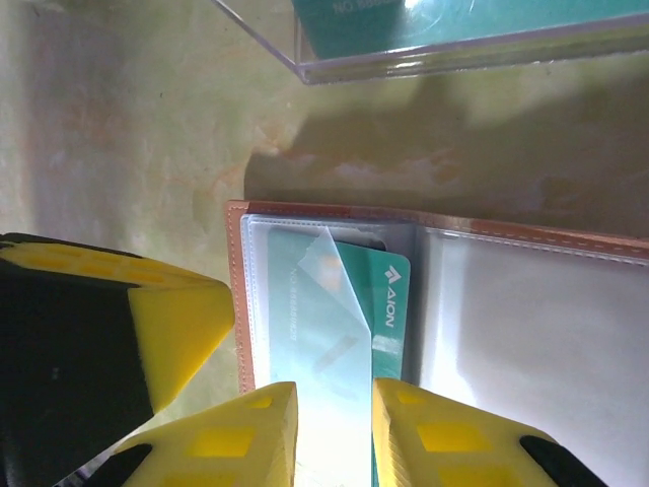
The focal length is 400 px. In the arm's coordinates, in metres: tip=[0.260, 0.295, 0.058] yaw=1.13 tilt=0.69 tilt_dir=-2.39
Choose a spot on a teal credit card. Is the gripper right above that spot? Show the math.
Teal credit card: at (337, 294)
Where the gripper would land: (397, 349)
Offset right in the picture ≈ -0.021 m
Offset up in the picture ≈ 0.013 m
Picture right, in the arm's axes = (cos(yaw), sin(yaw)) = (cos(1.13), sin(1.13)) = (0.427, 0.904)
Picture up, in the arm's axes = (-sin(yaw), cos(yaw)) = (-0.904, 0.427)
Move = offset right × picture right + offset up × picture up = -0.021 × (0.427, 0.904) + 0.013 × (-0.904, 0.427) = (-0.021, -0.013) m
Goal = tip + move = (0.260, 0.295) + (-0.021, -0.013) = (0.239, 0.282) m
Length of the move = √((-0.021)² + (-0.013)²) = 0.025 m
Lined up (within 0.02 m)? 0.025 ≥ 0.02, so no
